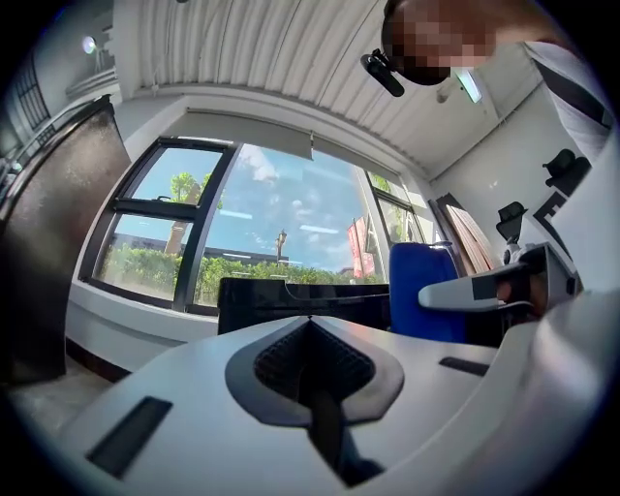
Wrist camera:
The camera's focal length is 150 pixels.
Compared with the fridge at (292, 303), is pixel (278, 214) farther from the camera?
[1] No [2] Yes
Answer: 2
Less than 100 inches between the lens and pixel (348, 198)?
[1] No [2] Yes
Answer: 2
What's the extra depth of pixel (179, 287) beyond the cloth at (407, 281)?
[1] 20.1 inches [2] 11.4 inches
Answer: 1
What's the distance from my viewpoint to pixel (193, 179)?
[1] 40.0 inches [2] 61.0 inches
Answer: 1
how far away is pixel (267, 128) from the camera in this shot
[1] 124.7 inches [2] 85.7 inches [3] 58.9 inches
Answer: 3
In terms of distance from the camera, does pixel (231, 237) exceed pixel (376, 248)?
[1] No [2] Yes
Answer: 1
